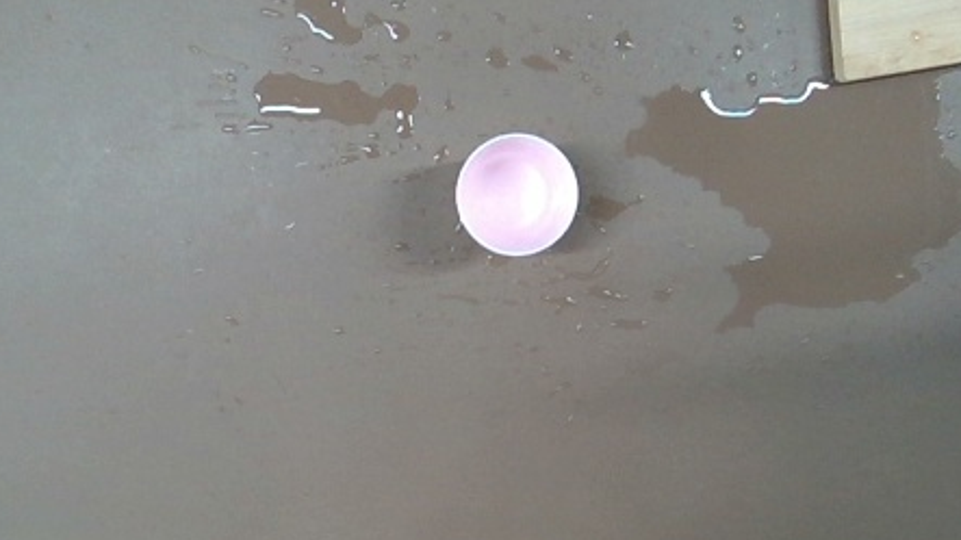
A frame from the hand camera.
[INFO] the pink cup real width (metres): 0.079
[INFO] camera depth of the puddle at pixel (842,174) (metres): 0.605
[INFO] the puddle at pixel (842,174) to the pink cup at pixel (515,189) dist (metres): 0.243
[INFO] depth reading for the pink cup (metres): 0.574
